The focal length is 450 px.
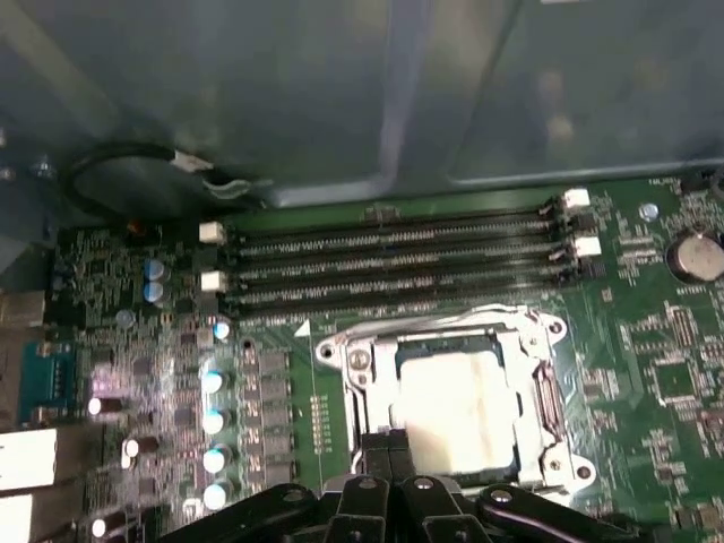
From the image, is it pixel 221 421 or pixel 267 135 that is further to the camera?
pixel 221 421

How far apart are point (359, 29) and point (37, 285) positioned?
159 mm

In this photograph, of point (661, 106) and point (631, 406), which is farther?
point (631, 406)

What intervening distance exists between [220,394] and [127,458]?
0.134 ft

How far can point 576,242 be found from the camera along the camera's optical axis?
176 millimetres

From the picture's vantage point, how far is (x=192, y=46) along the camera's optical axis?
0.350 feet

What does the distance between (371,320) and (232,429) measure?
0.069 m

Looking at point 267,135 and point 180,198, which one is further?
point 180,198

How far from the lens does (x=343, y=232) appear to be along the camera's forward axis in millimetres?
192

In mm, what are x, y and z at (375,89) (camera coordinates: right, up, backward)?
(4, 53, -128)

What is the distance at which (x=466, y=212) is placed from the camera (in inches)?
7.63

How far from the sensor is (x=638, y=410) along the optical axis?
17.8 centimetres

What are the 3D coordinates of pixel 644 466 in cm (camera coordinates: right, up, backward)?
(11.1, -7.4, -17.3)

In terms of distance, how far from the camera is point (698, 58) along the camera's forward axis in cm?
12.6

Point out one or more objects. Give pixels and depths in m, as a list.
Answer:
- cpu cover (541, 390): 0.173 m

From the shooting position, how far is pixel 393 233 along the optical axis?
19.2cm

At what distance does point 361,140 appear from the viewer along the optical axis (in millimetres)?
155

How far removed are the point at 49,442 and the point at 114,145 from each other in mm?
99
